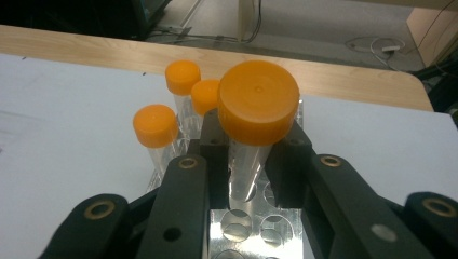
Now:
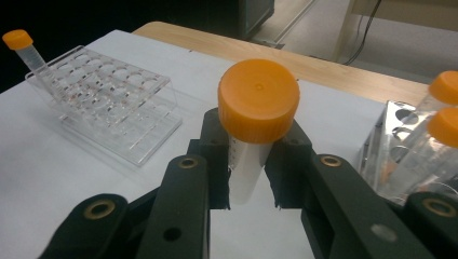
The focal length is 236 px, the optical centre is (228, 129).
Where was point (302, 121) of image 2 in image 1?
hidden
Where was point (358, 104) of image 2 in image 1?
hidden
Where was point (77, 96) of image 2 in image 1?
out of view
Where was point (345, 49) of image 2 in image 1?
[249, 24]
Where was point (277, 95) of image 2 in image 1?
moved
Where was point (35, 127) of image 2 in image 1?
out of view
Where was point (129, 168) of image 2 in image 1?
out of view
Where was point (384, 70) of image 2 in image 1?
[285, 40]
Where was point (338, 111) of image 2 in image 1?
hidden
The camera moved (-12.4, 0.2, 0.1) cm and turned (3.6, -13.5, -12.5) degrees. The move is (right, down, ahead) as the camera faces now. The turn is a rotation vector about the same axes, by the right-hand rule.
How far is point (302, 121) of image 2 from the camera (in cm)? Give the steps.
In image 1: hidden, so can't triangulate
Depth by eye ~ 29.9 cm
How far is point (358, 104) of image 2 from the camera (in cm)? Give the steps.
In image 1: hidden, so can't triangulate
Depth by eye ~ 31.5 cm
